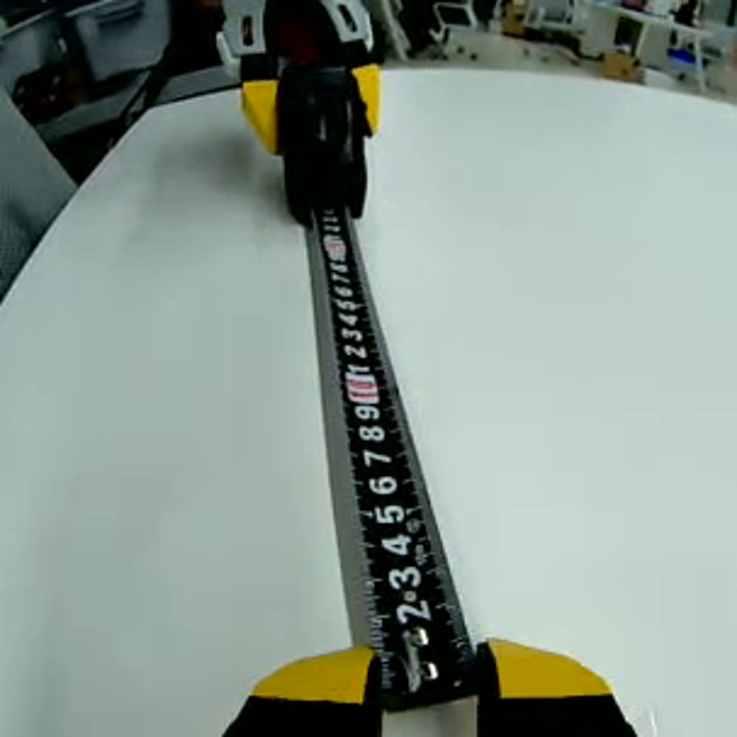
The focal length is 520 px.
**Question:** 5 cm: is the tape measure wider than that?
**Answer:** No

